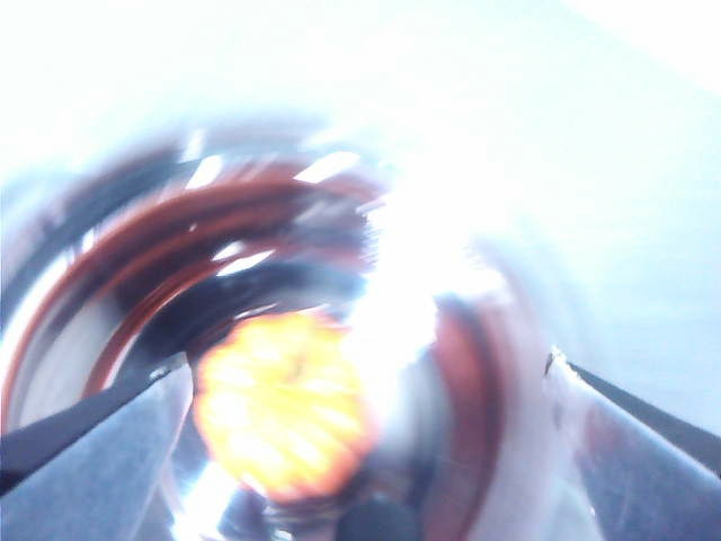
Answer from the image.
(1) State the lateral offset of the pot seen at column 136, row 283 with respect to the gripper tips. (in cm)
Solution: Left 11.6 cm
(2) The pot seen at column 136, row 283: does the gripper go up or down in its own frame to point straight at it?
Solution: Down
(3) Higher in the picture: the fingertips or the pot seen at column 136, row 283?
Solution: The pot seen at column 136, row 283
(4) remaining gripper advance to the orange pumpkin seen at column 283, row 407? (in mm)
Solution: 60 mm
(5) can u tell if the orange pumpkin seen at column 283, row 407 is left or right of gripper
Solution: Left
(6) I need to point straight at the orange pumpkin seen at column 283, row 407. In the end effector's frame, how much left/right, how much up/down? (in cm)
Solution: Left 3.5 cm / down 5.7 cm
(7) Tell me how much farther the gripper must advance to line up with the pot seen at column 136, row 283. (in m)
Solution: 0.121 m
